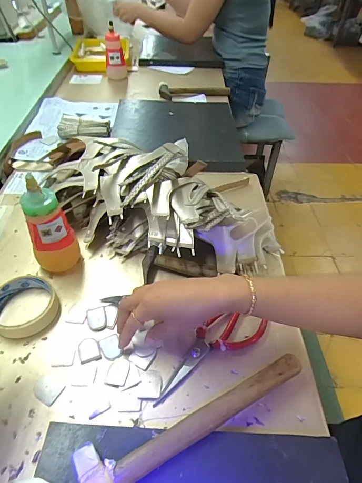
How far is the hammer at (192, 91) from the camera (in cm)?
97.3
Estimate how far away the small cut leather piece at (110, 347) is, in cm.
41.2
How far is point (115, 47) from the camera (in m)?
0.97
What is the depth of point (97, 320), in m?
0.44
